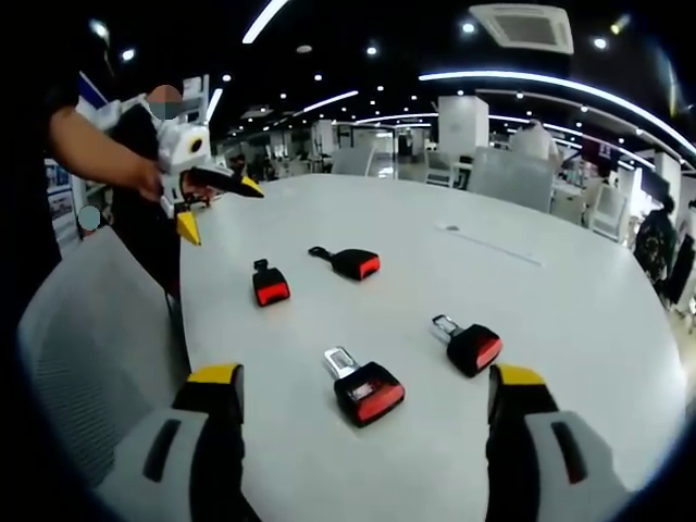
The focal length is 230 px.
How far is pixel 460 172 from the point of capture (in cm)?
298.4

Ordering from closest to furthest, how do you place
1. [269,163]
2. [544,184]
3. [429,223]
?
[429,223], [544,184], [269,163]

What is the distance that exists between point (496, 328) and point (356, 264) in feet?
0.737

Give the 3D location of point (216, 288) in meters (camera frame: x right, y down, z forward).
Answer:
(-0.247, 0.040, 0.355)

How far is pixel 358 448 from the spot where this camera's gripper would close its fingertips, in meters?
0.087

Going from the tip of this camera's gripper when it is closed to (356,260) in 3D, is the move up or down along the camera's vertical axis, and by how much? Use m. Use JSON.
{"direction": "up", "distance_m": 0.071}

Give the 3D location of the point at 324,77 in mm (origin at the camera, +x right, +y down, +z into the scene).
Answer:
(-680, -4123, 3736)

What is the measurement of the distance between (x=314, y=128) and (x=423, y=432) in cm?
670.3

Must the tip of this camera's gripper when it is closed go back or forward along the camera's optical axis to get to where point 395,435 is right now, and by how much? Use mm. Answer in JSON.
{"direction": "forward", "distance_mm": 26}

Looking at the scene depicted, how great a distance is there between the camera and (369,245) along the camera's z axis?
483 mm

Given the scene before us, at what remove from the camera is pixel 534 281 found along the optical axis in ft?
1.090

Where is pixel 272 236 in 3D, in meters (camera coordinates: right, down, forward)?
(-0.215, -0.077, 0.562)

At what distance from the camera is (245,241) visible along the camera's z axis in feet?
1.778

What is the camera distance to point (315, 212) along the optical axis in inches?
28.79

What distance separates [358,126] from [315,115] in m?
1.299

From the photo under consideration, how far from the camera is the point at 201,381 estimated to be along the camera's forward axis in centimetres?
7.6

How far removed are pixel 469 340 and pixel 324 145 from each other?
6.541 metres

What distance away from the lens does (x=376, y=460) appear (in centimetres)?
13.2

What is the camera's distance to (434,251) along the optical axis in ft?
1.465

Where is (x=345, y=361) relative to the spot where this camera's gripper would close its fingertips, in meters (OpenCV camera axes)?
(-0.015, 0.037, 0.099)

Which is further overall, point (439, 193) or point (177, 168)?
point (439, 193)

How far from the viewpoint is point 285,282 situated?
319 millimetres

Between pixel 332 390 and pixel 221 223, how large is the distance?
2.473 feet

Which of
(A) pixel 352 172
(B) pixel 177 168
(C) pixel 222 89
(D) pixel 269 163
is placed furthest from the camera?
(D) pixel 269 163

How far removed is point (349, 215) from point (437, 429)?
609 millimetres

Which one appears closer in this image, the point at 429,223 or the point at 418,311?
the point at 418,311
